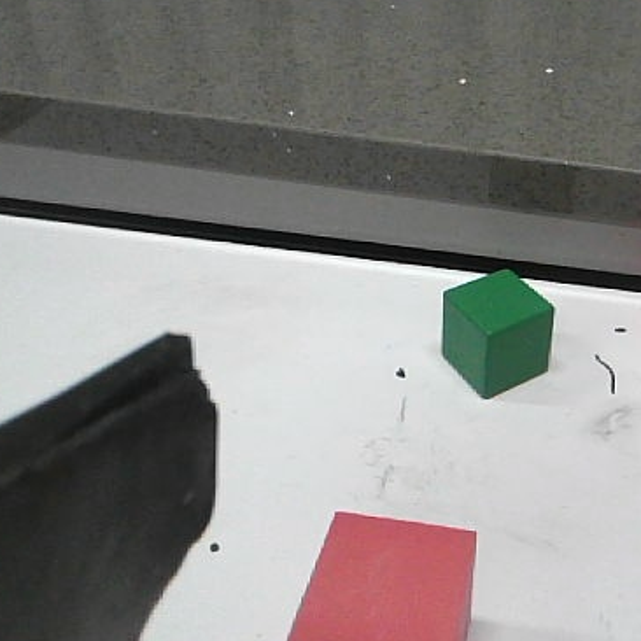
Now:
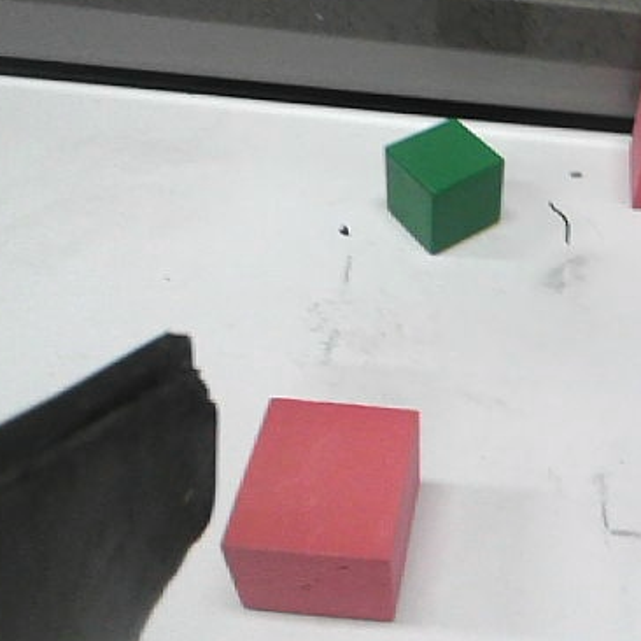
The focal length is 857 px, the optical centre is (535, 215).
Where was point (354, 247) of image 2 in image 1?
[410, 389]
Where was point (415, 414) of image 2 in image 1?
[472, 534]
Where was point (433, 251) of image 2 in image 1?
[485, 395]
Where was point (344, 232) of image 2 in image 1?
[400, 374]
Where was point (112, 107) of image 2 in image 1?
[191, 255]
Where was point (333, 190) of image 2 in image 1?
[390, 334]
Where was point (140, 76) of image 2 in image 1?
[218, 228]
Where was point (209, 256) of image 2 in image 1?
[272, 392]
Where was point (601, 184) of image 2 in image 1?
out of view
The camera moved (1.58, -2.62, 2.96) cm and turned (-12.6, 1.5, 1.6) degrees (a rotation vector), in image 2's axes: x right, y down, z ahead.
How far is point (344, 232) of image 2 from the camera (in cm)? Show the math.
Match in image 1: (400, 374)
Lens distortion: small
With the camera's turn undone = (400, 374) rotated by (12.6, -1.5, -1.6) degrees = (381, 188)
Shift in y = 188 − 232 = -44 px
Pixels from centre = 188 − 215 = -27 px
Depth = (focal length × move down − pixels from centre × move ahead) ÷ shift = (857 × (-2.62) − (-27) × 2.96) ÷ (-44) = (-2245.34 − (-79.92)) ÷ (-44) = -2165.42 ÷ (-44) = 49.2 cm
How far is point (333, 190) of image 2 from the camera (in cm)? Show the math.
Match in image 1: (390, 334)
Lens distortion: small
With the camera's turn undone = (390, 334) rotated by (12.6, -1.5, -1.6) degrees = (369, 149)
Shift in y = 149 − 190 = -41 px
Pixels from centre = 149 − 215 = -66 px
Depth = (focal length × move down − pixels from centre × move ahead) ÷ shift = (857 × (-2.62) − (-66) × 2.96) ÷ (-41) = (-2245.34 − (-195.36)) ÷ (-41) = -2049.98 ÷ (-41) = 50.0 cm
